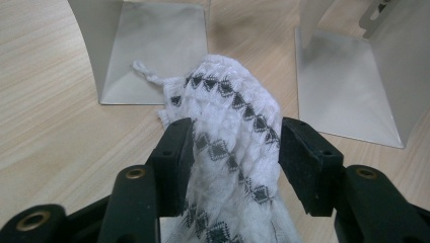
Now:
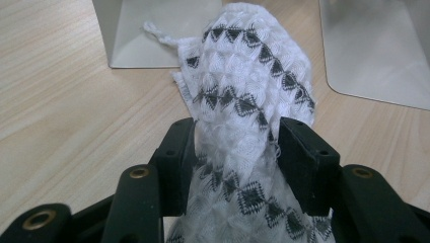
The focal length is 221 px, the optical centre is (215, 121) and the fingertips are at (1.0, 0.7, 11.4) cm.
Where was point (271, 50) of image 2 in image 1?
[243, 97]
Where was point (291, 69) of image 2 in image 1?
[262, 113]
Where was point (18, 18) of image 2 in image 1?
[16, 55]
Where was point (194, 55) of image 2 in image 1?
[178, 93]
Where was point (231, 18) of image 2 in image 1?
[209, 69]
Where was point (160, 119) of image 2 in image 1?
[145, 155]
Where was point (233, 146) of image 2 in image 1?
[205, 188]
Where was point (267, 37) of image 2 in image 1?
[240, 87]
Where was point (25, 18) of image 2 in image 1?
[23, 55]
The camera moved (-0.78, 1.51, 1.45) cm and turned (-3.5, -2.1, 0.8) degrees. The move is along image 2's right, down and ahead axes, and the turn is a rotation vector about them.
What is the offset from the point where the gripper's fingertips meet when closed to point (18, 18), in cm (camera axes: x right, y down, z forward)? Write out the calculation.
In image 1: (16, 55)
Lens distortion: small
Corrected for the turn = (16, 55) rotated by (3.5, 2.1, -0.8) degrees = (26, 45)
Shift in y = 45 - 18 = 27 px
Pixels from centre = 45 - 121 = -76 px
Depth = (focal length × move down - pixels from centre × move ahead) / shift = (221 × 1.51 - (-76) × 1.45) / 27 = (333.71 - (-110.2)) / 27 = 443.91 / 27 = 16.4 cm
Right of the camera = (x - centre x) × depth / focal length = (18 - 215) × 16.4 / 221 = -14.6 cm
Down from the camera = (y - centre y) × depth / focal length = (18 - 121) × 16.4 / 221 = -7.6 cm
From the fingertips = (right, down, depth) - fingertips = (-14.6, -7.6, 16.4) - (1.0, 0.7, 11.4) = (-15.6, -8.3, 5.0) cm
Would the fingertips close on that exact spot? no
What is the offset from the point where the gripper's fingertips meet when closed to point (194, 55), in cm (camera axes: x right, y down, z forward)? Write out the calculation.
In image 1: (178, 93)
Lens distortion: small
Corrected for the turn = (178, 93) rotated by (3.5, 2.1, -0.8) degrees = (185, 80)
Shift in y = 80 - 55 = 25 px
Pixels from centre = 80 - 121 = -41 px
Depth = (focal length × move down - pixels from centre × move ahead) / shift = (221 × 1.51 - (-41) × 1.45) / 25 = (333.71 - (-59.45)) / 25 = 393.16 / 25 = 15.7 cm
Right of the camera = (x - centre x) × depth / focal length = (194 - 215) × 15.7 / 221 = -1.5 cm
Down from the camera = (y - centre y) × depth / focal length = (55 - 121) × 15.7 / 221 = -4.7 cm
From the fingertips = (right, down, depth) - fingertips = (-1.5, -4.7, 15.7) - (1.0, 0.7, 11.4) = (-2.5, -5.4, 4.3) cm
Would the fingertips close on that exact spot? no
